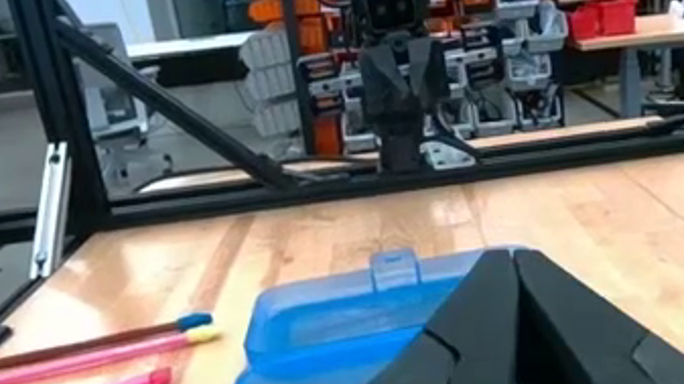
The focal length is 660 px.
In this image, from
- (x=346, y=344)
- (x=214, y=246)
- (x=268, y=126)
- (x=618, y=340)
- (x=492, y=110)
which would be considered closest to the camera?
(x=618, y=340)

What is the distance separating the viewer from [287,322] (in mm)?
417

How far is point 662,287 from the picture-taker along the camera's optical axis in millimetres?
454

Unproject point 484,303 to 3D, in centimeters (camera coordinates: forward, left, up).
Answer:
(8.1, -1.8, -1.4)

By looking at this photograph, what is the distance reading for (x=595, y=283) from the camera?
475mm

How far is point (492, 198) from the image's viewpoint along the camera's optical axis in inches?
26.77

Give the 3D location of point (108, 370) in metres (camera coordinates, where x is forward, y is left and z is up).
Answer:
(0.489, 0.158, -0.123)

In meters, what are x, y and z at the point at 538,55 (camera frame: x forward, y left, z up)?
(2.072, -0.649, 0.447)

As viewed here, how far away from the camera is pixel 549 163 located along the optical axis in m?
0.73

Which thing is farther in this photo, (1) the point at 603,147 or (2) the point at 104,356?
(1) the point at 603,147

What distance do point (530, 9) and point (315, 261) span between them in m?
1.69

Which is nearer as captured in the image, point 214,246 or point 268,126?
point 214,246

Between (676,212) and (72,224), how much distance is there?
0.62 metres

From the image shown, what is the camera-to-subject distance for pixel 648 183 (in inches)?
25.33

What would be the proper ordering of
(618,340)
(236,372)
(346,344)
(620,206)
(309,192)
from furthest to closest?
1. (309,192)
2. (620,206)
3. (236,372)
4. (346,344)
5. (618,340)

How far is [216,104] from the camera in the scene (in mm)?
3723

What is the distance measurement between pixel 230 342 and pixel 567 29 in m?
1.96

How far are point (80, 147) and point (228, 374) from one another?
0.39 metres

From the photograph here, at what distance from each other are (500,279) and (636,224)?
531 millimetres

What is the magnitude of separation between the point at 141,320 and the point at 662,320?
1.292ft

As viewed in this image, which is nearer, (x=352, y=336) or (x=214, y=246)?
(x=352, y=336)

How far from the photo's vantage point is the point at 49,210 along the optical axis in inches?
28.05

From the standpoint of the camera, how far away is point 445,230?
620 millimetres
